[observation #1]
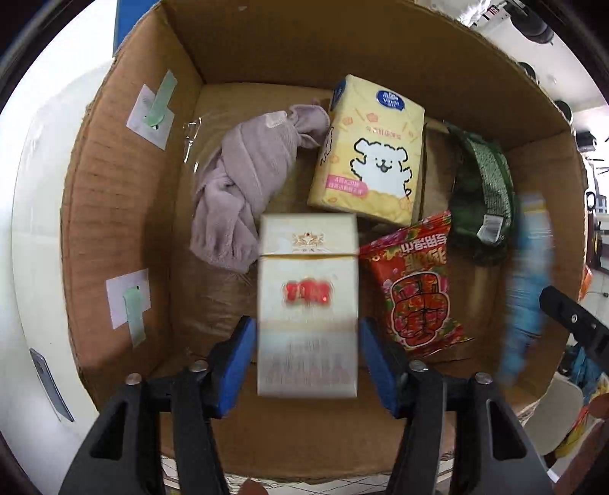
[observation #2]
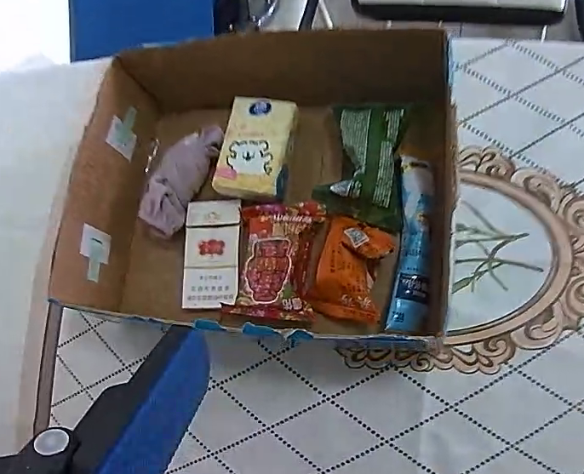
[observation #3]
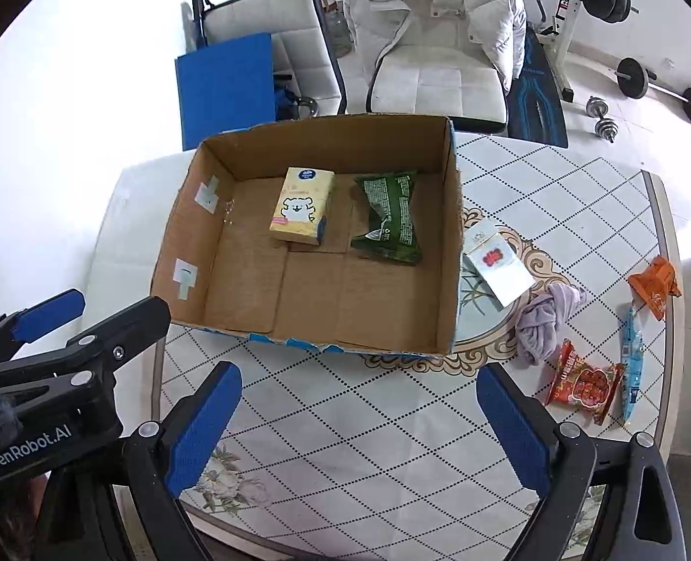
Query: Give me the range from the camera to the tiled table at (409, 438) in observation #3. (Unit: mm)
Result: 325 millimetres
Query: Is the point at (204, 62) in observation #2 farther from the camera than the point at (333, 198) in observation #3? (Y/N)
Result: Y
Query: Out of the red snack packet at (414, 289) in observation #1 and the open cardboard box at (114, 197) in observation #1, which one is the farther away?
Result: The red snack packet
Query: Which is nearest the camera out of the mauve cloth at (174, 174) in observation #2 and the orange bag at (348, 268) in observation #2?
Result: The orange bag
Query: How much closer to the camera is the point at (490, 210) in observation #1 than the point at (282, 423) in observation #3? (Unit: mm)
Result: 222 millimetres
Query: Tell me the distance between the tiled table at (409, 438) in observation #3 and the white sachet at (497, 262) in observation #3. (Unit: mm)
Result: 239 millimetres
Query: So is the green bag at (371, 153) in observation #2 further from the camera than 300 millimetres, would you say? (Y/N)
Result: Y
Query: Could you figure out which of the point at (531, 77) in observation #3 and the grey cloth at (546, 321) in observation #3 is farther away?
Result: The point at (531, 77) in observation #3
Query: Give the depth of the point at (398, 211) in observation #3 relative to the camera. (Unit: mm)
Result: 332 millimetres
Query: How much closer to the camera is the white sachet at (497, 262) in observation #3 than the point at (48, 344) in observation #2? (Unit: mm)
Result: 211 millimetres
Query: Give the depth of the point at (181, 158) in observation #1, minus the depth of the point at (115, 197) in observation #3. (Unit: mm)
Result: -415 millimetres
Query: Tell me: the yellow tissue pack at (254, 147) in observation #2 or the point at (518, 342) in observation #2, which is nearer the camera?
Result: The point at (518, 342) in observation #2
